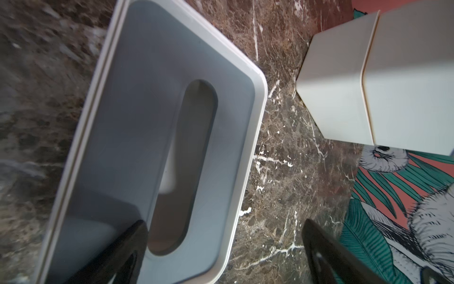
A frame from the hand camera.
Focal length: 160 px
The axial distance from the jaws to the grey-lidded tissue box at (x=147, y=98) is 3 centimetres.
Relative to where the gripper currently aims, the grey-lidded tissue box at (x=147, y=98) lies 4 centimetres left and 6 centimetres up.
